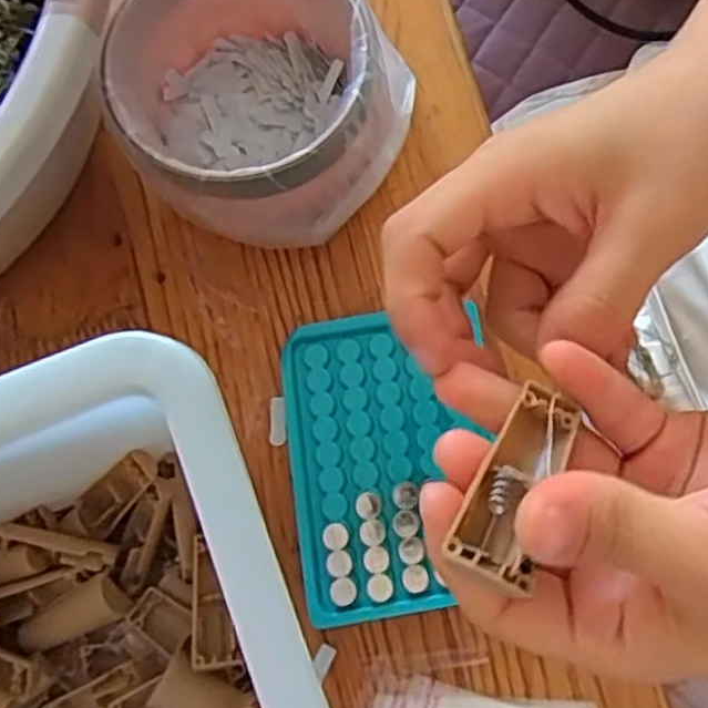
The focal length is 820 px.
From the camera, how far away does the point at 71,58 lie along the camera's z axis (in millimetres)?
305

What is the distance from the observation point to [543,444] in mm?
200

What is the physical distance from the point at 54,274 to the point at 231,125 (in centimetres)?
11.5

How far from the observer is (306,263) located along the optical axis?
0.412 meters

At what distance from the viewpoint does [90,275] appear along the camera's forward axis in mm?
418

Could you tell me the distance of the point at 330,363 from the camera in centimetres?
39.2

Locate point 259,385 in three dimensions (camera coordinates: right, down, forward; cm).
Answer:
(-4.3, 1.2, 40.3)

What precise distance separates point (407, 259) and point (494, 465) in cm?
5.5

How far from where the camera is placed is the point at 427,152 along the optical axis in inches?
16.44

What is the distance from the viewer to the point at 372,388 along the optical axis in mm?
388

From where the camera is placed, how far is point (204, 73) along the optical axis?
1.375 feet

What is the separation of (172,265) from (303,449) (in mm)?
115

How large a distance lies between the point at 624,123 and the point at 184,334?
26.5 centimetres

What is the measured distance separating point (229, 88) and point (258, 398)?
16.1cm

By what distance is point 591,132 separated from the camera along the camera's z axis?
0.677 ft

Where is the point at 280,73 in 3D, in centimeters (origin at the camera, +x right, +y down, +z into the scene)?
(-3.6, -14.6, 41.0)

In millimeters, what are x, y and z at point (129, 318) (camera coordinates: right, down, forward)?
(-109, -20, 414)
